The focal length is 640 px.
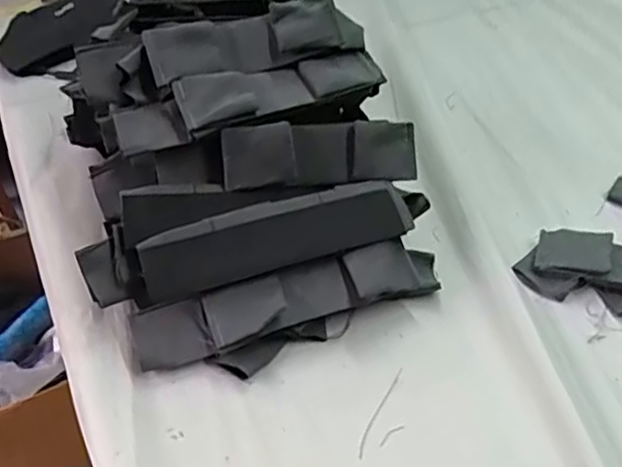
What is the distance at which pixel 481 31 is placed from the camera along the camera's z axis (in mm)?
853

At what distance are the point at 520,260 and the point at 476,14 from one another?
0.502 metres

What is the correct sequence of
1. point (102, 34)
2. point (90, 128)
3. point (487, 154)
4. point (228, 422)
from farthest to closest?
point (487, 154) > point (90, 128) > point (102, 34) > point (228, 422)

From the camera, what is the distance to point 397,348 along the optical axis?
44.4cm

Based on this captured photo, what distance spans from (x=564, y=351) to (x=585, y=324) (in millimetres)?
33

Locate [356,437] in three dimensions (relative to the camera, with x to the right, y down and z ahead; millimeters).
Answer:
(28, 124, 392)

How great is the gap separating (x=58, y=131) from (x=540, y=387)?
19.39 inches

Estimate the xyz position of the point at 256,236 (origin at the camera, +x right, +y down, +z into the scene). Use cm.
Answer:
(-3.8, 0.2, 44.3)

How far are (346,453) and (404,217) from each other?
17.9cm

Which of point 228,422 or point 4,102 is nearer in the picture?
point 228,422

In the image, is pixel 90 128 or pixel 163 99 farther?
pixel 90 128

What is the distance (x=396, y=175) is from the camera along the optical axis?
0.501 meters

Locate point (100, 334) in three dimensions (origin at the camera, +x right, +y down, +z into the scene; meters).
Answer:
(-0.146, 0.070, 0.443)

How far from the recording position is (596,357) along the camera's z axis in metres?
0.439

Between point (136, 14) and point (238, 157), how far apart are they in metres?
0.150

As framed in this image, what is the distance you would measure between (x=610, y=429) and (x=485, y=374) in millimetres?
80

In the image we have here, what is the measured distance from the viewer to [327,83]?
1.561 feet

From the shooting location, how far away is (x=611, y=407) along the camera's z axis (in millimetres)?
411

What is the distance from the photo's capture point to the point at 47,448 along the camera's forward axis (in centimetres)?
100.2

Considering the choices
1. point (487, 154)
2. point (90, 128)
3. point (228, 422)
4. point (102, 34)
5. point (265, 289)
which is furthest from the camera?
point (487, 154)

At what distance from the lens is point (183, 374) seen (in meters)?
0.419

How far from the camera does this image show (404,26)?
0.825 meters
